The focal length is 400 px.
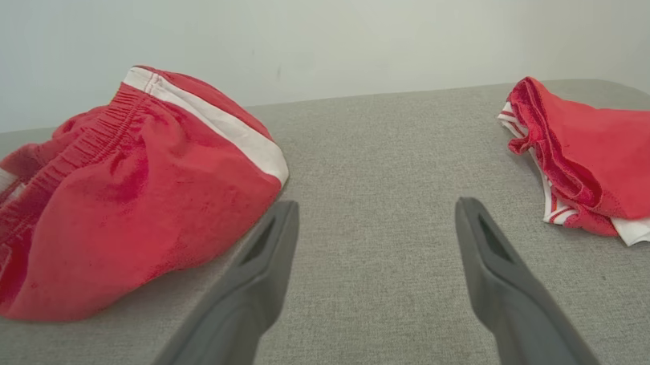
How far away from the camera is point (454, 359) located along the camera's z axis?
0.597 feet

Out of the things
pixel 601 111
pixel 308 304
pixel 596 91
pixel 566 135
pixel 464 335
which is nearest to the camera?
pixel 464 335

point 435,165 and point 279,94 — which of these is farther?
point 279,94

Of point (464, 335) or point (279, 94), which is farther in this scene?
point (279, 94)

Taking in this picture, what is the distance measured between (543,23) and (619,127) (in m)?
0.39

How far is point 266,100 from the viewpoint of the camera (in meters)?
0.69

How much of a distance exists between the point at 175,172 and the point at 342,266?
11.2cm

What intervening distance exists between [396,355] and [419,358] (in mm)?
11

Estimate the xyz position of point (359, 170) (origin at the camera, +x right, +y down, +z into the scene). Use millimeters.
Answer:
(28, -10, 320)

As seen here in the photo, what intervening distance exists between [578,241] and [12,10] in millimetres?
837

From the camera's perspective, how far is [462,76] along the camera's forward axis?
62.4 cm

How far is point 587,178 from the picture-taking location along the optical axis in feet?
0.72

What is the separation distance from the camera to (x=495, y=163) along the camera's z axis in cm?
30.0

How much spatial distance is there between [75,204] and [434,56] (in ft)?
1.77

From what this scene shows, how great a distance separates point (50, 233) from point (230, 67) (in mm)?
495

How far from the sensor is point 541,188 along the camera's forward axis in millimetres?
264

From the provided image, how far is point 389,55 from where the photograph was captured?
2.059 ft

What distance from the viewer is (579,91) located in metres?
0.43

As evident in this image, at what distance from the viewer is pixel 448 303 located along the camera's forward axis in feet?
0.68

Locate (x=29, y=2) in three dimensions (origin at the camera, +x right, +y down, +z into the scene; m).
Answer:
(-0.446, -0.273, 0.668)

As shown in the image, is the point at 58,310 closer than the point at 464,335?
No

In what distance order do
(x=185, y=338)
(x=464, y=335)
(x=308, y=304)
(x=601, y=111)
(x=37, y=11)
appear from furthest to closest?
(x=37, y=11)
(x=601, y=111)
(x=308, y=304)
(x=464, y=335)
(x=185, y=338)

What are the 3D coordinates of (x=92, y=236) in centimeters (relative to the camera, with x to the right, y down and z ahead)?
(-12.3, 2.9, 22.8)
